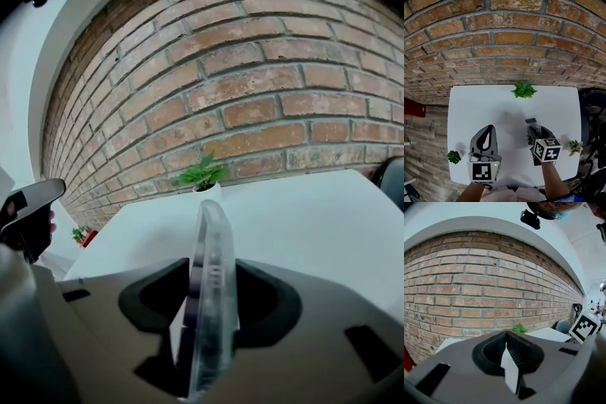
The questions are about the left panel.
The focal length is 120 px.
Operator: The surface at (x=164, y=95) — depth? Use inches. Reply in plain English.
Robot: Relative to the camera, the surface at (x=164, y=95) sits at a depth of 8.1 inches.
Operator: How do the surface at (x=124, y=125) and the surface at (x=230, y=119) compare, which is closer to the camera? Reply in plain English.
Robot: Of the surface at (x=124, y=125) and the surface at (x=230, y=119), the camera is closer to the surface at (x=230, y=119).
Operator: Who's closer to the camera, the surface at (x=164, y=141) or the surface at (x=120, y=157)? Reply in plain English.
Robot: Of the surface at (x=164, y=141) and the surface at (x=120, y=157), the one in front from the camera's view is the surface at (x=164, y=141).
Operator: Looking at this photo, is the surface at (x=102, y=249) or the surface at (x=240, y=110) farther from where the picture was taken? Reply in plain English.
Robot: Of the surface at (x=102, y=249) and the surface at (x=240, y=110), the camera is farther from the surface at (x=102, y=249).
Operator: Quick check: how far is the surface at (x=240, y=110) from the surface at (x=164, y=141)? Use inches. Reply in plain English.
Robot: The vector from the surface at (x=240, y=110) to the surface at (x=164, y=141) has a length of 7.5 inches.
